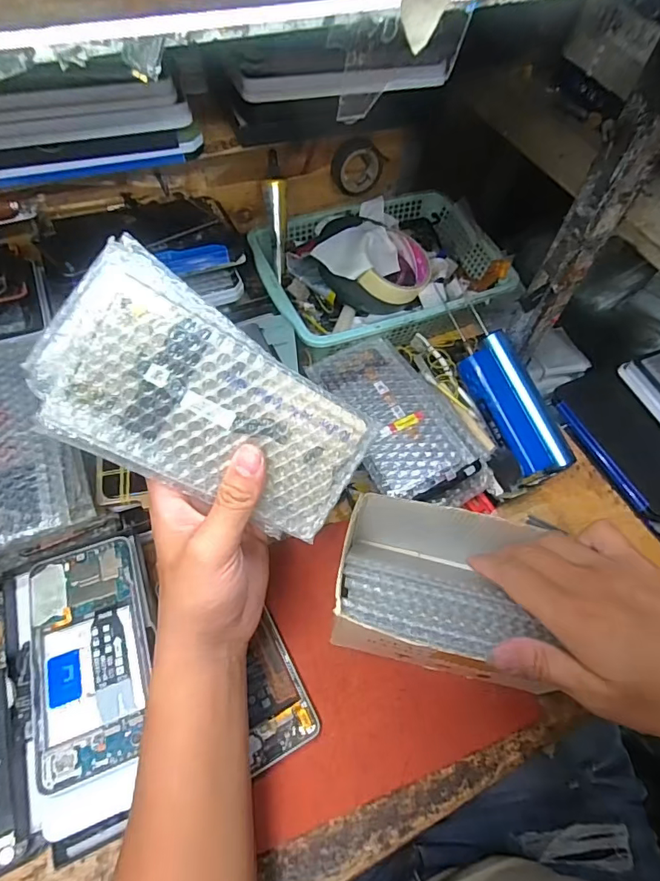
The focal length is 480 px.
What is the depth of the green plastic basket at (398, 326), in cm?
55.4
